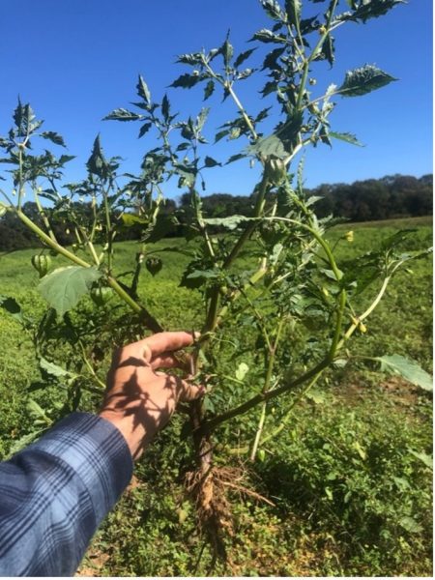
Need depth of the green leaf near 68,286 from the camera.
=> 42.1 inches
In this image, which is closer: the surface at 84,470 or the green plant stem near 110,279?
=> the surface at 84,470
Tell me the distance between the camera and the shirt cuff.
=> 42.2 inches
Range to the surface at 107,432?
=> 43.7 inches
